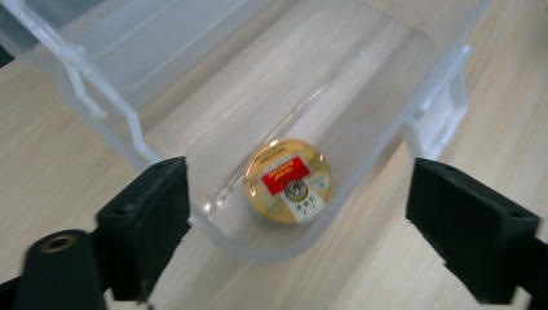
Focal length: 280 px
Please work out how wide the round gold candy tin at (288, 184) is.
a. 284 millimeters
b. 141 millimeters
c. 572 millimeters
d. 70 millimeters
d

